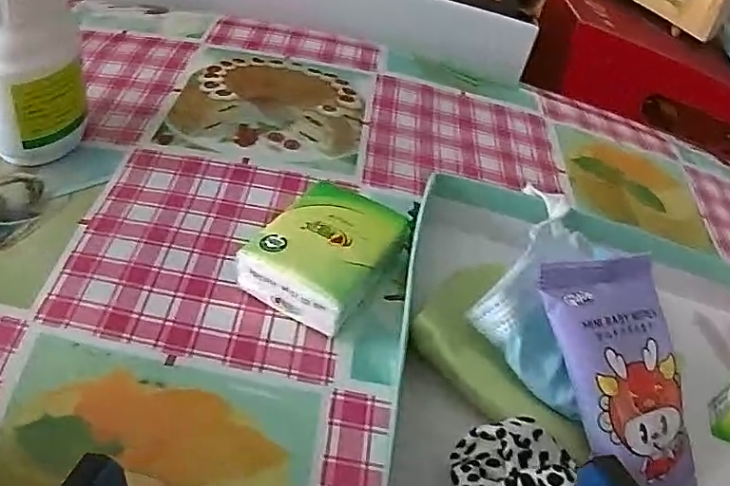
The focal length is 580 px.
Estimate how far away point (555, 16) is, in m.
0.513
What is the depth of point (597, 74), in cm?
47.9
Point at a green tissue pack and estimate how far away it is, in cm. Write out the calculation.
Pixel: (330, 245)
Edges: (277, 215), (370, 289)
Size in the image = √((370 − 277)² + (289 − 215)²) = 119 px
Physical size ≈ 5.0 cm
Depth = focal length × physical size ÷ size in the image = 580 × 5.0 ÷ 119 = 24.4 cm
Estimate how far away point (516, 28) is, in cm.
43.4
